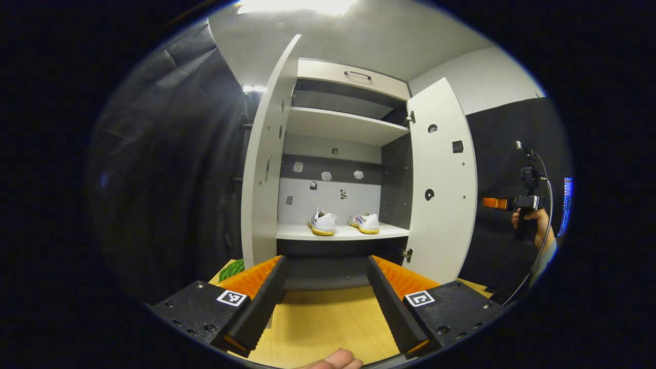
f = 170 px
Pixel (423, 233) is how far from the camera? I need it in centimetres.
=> 42.7
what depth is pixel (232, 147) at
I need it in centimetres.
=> 93.0
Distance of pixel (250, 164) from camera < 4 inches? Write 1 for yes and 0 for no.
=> 0
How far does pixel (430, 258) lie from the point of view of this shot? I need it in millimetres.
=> 365
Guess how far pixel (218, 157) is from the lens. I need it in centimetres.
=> 80.5
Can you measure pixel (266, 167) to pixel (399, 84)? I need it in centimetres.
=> 71.5
